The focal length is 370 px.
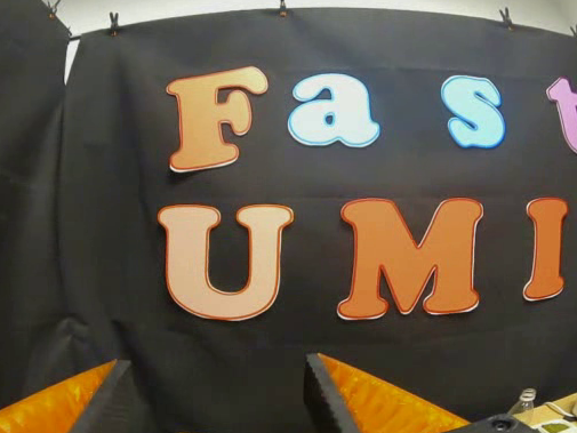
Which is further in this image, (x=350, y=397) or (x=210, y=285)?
(x=210, y=285)

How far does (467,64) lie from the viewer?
0.883 m

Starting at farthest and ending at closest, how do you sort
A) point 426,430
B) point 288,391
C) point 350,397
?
1. point 288,391
2. point 350,397
3. point 426,430

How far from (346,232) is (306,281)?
15.3cm

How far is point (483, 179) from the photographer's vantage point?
833mm

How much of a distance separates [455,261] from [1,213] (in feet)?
3.325

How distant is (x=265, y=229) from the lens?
0.829 metres

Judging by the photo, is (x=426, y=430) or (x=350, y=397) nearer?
(x=426, y=430)

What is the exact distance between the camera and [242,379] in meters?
0.796

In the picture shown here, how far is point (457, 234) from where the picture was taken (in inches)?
32.01

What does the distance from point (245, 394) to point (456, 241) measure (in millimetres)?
648

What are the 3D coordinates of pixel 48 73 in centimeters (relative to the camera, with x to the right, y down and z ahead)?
(-61.6, -43.4, 74.1)

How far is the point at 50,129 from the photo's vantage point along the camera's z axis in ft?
2.510

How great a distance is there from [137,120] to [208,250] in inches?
17.39

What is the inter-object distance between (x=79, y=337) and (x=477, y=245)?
3.319 ft

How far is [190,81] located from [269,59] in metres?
0.227

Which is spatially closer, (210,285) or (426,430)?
(426,430)

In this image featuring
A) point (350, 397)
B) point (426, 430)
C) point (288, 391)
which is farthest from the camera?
point (288, 391)

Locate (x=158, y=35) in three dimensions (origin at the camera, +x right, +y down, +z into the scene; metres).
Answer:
(-0.373, -0.631, 0.938)

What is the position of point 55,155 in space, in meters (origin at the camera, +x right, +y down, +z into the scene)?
(-0.594, -0.177, 0.789)

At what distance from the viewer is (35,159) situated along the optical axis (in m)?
0.704

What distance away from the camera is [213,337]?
0.812m

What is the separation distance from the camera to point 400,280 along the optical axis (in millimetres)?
803
